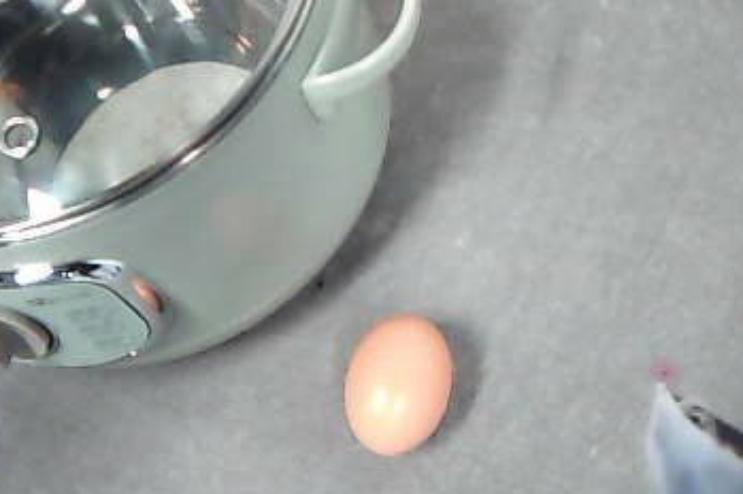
With respect to the egg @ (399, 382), the fingertips show up on the left side of the frame.
The way the pot handle must go, vertically in the frame, to land at the egg is down.
